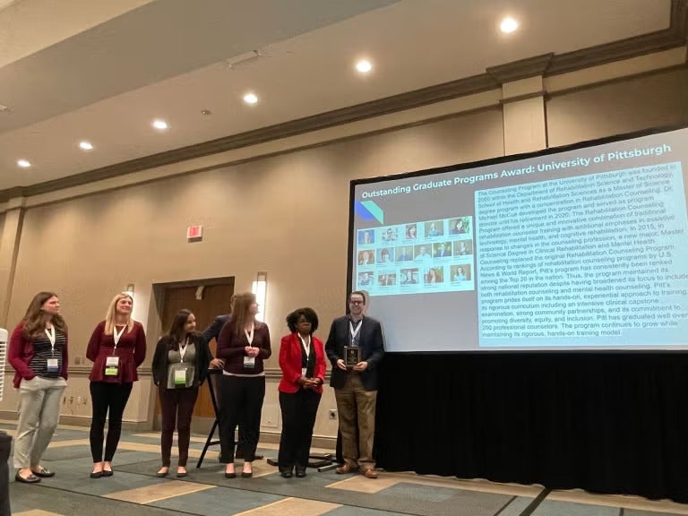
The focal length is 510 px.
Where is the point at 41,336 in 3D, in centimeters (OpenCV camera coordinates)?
(-204, 53, 344)

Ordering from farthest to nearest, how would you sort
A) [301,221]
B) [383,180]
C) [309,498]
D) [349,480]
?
[301,221]
[383,180]
[349,480]
[309,498]

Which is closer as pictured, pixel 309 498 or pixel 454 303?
pixel 309 498

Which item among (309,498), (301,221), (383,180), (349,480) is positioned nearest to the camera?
(309,498)

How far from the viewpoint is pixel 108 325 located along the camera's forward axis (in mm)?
3566

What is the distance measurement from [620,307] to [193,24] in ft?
11.2

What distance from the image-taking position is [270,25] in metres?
3.63

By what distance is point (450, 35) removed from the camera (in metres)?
4.62

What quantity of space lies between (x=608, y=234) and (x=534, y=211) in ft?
1.66

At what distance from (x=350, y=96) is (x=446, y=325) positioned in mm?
3088

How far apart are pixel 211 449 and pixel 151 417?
225 centimetres

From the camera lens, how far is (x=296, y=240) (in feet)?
19.7

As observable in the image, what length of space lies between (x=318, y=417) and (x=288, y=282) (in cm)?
155

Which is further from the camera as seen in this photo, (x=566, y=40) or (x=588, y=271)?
(x=566, y=40)

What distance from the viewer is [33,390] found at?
3.34m

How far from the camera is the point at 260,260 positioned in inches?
244

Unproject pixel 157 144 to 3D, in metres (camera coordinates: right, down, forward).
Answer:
(-2.57, -1.56, 7.02)

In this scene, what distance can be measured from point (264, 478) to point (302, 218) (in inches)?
126

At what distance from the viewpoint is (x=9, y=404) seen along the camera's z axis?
7.87 m

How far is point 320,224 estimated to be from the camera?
5891 millimetres

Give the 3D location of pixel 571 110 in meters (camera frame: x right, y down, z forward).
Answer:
(2.16, -1.40, 4.85)

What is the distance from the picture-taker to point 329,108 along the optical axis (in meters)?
5.97

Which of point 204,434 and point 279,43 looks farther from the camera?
point 204,434
